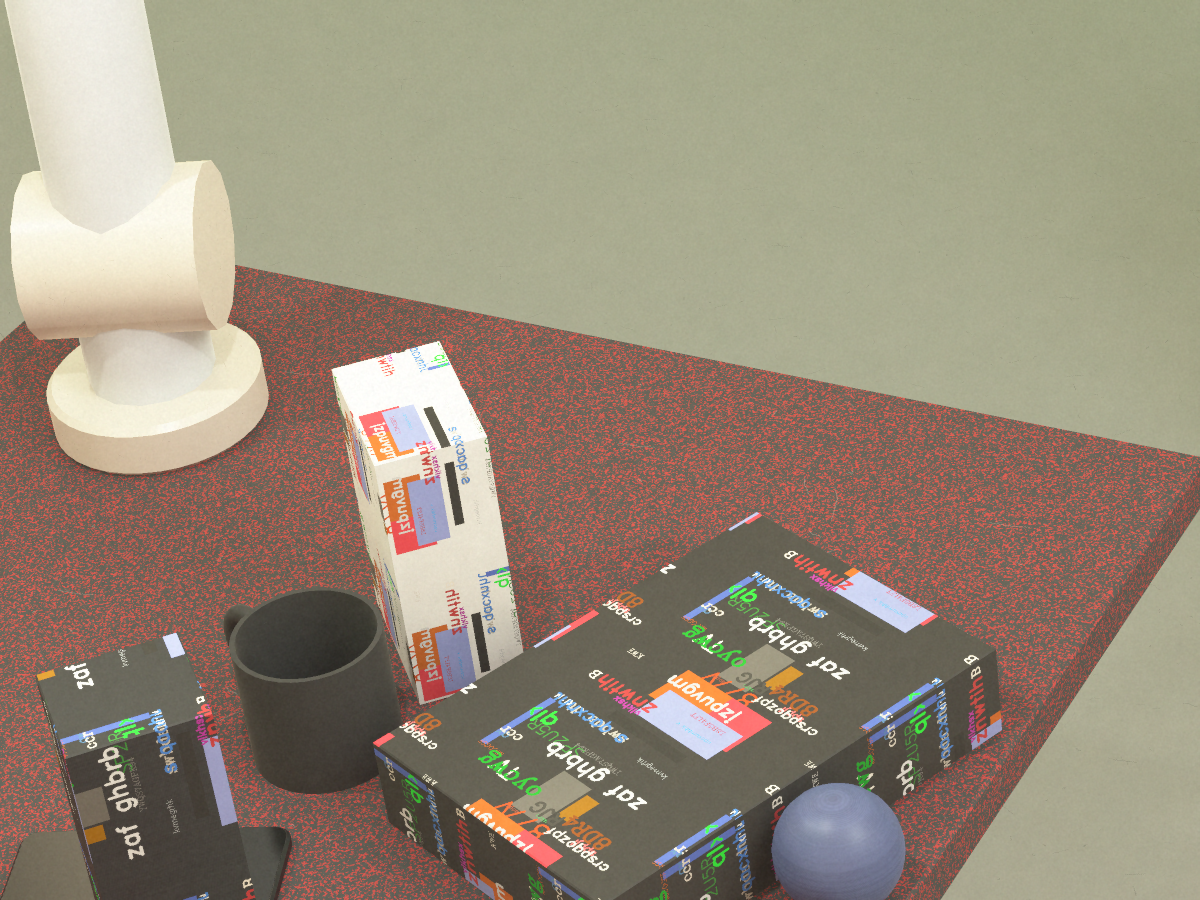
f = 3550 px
Find the distance between the mug at [320, 711] and the ball at [838, 845].
A) 0.31 m
B) 0.65 m
C) 1.38 m
A)
how far the box at [429, 518] from pixel [784, 885]
A) 0.14 m
B) 0.29 m
C) 0.59 m
D) 0.07 m
B)
For pixel [360, 558] and the ball at [838, 845], whose distance to the camera is larger?
A) the ball at [838, 845]
B) pixel [360, 558]
B)
The mug at [320, 711] closer than 1.2 m to the lens?
A) Yes
B) No
B)
